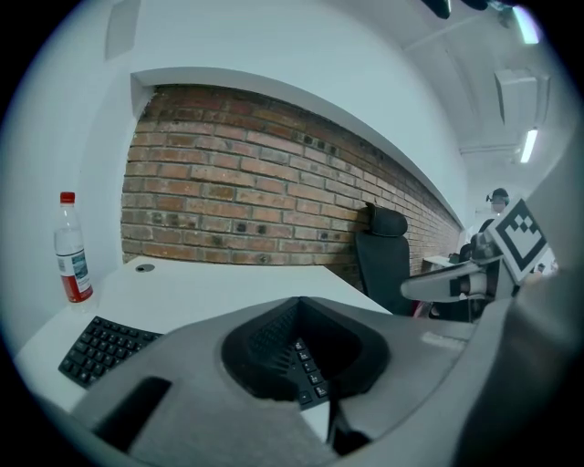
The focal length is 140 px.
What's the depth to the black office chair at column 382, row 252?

59cm, roughly.

